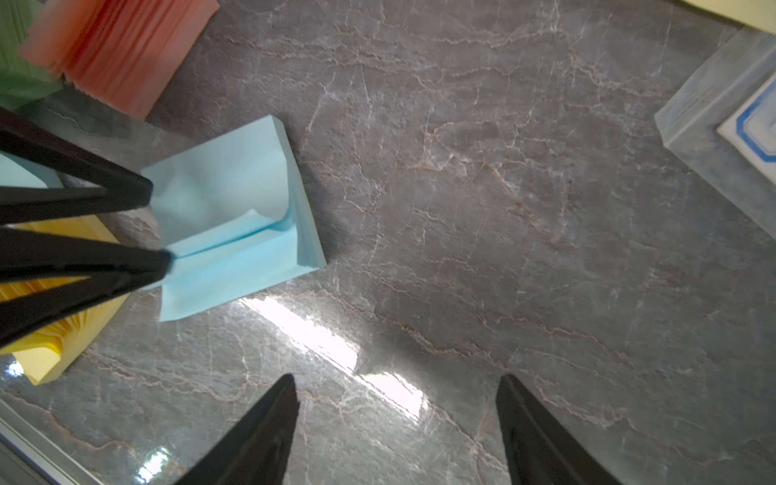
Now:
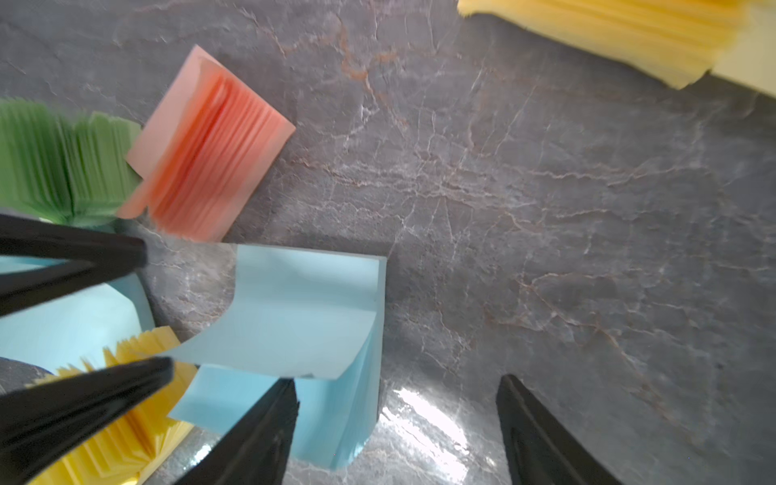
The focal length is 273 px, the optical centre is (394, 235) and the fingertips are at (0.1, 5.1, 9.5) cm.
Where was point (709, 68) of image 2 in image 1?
out of view
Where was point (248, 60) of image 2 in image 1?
out of view
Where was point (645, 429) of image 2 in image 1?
[518, 236]
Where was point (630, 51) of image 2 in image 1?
out of view
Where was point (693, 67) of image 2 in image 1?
out of view
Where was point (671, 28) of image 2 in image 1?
out of view
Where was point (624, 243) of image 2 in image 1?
[503, 93]
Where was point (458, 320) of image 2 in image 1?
[375, 169]
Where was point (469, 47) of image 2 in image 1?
out of view
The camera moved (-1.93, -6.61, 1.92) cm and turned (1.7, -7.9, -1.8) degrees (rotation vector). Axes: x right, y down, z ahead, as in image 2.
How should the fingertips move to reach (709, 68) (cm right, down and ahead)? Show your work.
Same point in image 1: out of view, so can't triangulate
Estimated depth ~ 10.4 cm
Right of the camera ~ 12.0 cm
Down from the camera ~ -6.0 cm
Offset = (right, down, depth) - fingertips = (12.0, -6.0, 10.4) - (0.1, 5.1, 9.5) = (11.9, -11.1, 0.9) cm
Between the fingers? no
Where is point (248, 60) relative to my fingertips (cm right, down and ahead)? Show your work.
Same point in image 1: out of view, so can't triangulate
Estimated depth ~ 16.9 cm
Right of the camera ~ -9.1 cm
Down from the camera ~ -10.2 cm
Offset = (right, down, depth) - fingertips = (-9.1, -10.2, 16.9) - (0.1, 5.1, 9.5) = (-9.2, -15.3, 7.4) cm
Between the fingers? no
